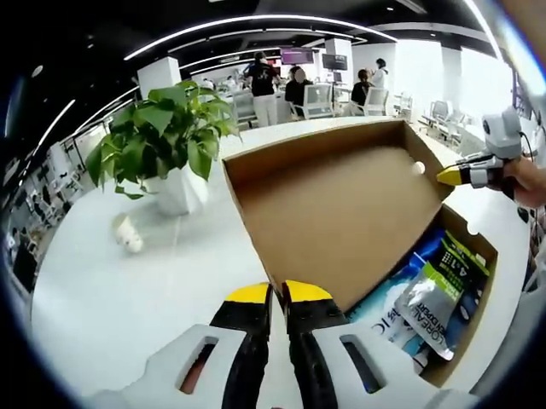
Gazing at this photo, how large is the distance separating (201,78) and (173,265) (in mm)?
6604

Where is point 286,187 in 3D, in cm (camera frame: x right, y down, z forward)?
(0.7, -1.7, 18.8)

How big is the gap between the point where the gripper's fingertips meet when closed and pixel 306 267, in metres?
0.039

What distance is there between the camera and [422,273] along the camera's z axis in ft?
0.518

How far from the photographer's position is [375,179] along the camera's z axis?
0.679ft

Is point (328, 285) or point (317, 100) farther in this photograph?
point (317, 100)

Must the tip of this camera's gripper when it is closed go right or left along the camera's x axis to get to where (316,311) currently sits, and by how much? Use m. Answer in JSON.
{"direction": "right", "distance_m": 0.020}

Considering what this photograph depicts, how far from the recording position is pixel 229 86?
5.028m

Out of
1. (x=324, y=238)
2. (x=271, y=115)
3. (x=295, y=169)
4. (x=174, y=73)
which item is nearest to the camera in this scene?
(x=324, y=238)

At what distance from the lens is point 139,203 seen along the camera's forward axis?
48.2cm

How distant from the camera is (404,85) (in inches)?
128.03

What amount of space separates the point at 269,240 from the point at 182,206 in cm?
31.3

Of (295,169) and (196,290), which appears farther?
(196,290)

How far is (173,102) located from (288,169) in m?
0.214

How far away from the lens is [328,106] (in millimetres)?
2444

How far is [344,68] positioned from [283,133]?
3549 mm

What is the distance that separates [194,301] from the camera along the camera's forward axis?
236 millimetres

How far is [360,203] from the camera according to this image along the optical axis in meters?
0.187

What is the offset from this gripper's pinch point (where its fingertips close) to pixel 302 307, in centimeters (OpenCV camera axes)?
(1.4, 0.0, -4.7)

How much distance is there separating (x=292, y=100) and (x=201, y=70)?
451.8 centimetres

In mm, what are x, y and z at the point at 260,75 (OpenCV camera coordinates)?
(-269, -1824, 2094)

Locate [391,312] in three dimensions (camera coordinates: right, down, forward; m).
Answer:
(0.131, 0.128, 0.153)

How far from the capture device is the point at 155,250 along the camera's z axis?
32.0 cm

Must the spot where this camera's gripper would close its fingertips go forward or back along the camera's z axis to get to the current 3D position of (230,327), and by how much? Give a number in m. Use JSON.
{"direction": "back", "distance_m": 0.063}

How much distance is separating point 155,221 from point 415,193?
56.0cm

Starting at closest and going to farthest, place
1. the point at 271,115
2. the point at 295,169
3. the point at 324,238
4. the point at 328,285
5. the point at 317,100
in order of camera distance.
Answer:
1. the point at 328,285
2. the point at 324,238
3. the point at 295,169
4. the point at 317,100
5. the point at 271,115

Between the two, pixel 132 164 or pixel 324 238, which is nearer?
pixel 324 238
